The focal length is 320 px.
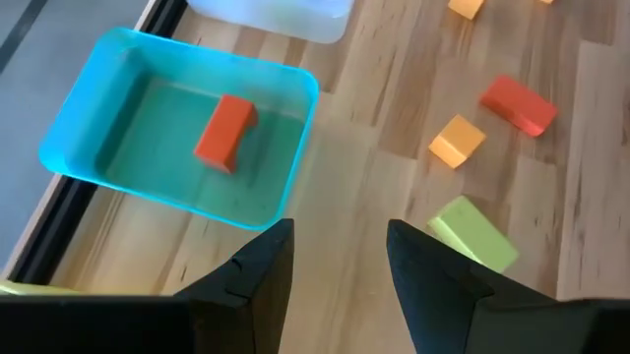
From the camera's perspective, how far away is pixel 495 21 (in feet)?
1.086

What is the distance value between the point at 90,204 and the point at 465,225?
32.1cm

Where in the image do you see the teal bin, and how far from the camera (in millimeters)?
(89,98), 256 millimeters

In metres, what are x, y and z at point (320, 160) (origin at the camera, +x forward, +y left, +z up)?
(0.292, -0.003, 0.018)

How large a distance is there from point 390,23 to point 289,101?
0.143 meters

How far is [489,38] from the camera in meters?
0.325

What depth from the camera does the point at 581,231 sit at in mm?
269

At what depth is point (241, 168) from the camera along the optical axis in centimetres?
29.1

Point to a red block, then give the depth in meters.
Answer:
(225, 132), 0.267 meters

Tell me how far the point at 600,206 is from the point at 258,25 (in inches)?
14.24

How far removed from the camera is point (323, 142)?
0.975 ft

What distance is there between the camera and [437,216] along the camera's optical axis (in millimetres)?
250

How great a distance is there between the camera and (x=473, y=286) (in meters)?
0.064

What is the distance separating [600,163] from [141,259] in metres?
0.416

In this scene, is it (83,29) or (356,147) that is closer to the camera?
(356,147)

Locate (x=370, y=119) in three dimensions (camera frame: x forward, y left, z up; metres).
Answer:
(0.302, -0.051, 0.057)

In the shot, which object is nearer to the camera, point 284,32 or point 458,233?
point 458,233

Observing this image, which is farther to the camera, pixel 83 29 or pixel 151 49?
pixel 83 29

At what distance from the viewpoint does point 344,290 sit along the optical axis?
26.0 centimetres
